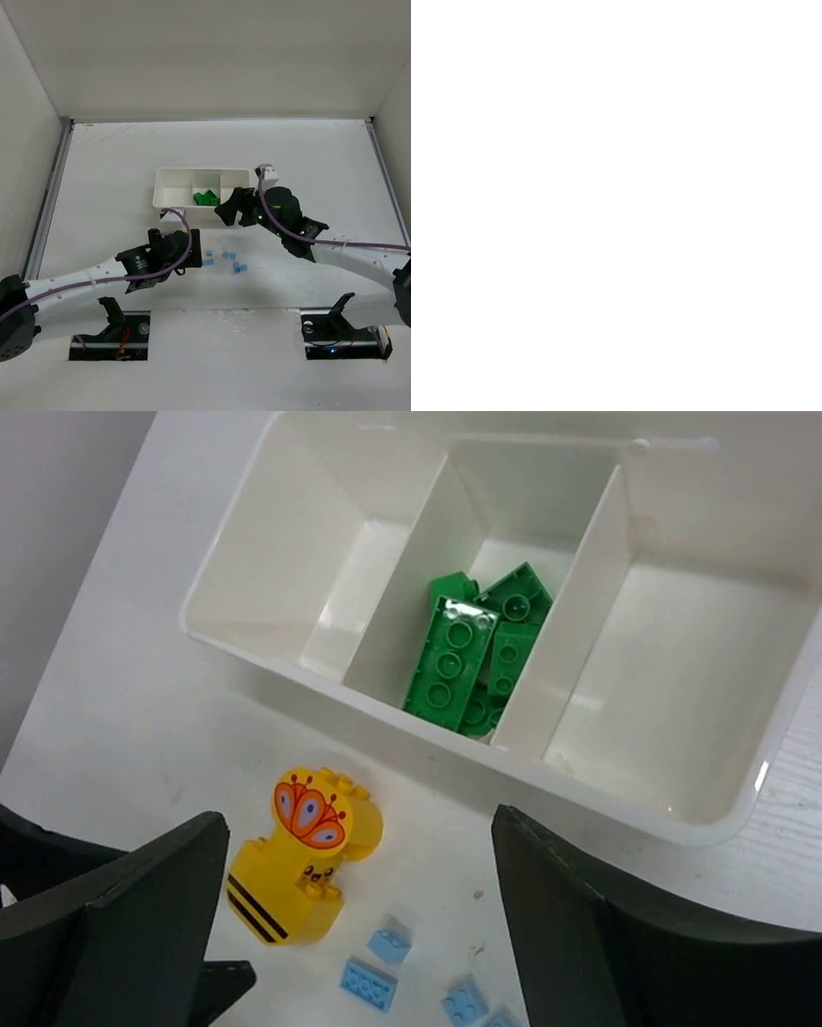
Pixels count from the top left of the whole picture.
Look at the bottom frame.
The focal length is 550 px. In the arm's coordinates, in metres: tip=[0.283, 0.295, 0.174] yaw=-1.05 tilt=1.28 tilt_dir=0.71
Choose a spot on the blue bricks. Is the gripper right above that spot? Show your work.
Blue bricks: pixel (369, 984)
Where the gripper would land: (526, 877)
Gap right in the image ≈ -0.091 m
Gap up in the image ≈ -0.049 m
Image right, in the arm's axes = (cos(yaw), sin(yaw)) = (cos(-1.05), sin(-1.05)) = (0.498, -0.867)
Image up, in the arm's axes = (-sin(yaw), cos(yaw)) = (0.867, 0.498)
Move = gap right × image right + gap up × image up = -0.091 × (0.498, -0.867) + (-0.049) × (0.867, 0.498) = (-0.088, 0.054) m
Target = tip + move = (0.283, 0.295) + (-0.088, 0.054) = (0.195, 0.349) m
Length of the move = √((-0.088)² + 0.054²) = 0.103 m
Lined up (within 0.02 m)? 0.103 ≥ 0.02, so no
